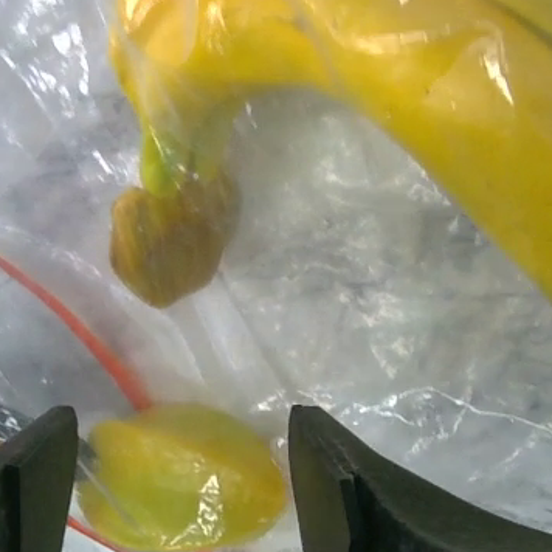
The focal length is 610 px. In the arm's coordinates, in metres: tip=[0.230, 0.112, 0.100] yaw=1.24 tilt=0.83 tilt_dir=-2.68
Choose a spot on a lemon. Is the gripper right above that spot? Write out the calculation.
Lemon: at (185, 476)
Spot straight below the gripper: (341, 326)
Gap right in the image ≈ -0.038 m
Gap up in the image ≈ -0.053 m
Image right, in the arm's axes = (cos(yaw), sin(yaw)) = (cos(1.24), sin(1.24)) = (0.325, 0.946)
Image up, in the arm's axes = (-sin(yaw), cos(yaw)) = (-0.946, 0.325)
Move = gap right × image right + gap up × image up = -0.038 × (0.325, 0.946) + (-0.053) × (-0.946, 0.325) = (0.038, -0.053) m
Target = tip + move = (0.230, 0.112) + (0.038, -0.053) = (0.268, 0.059) m
Distance to move = √(0.038² + (-0.053)²) = 0.065 m
Lined up (within 0.02 m)? 0.065 ≥ 0.02, so no
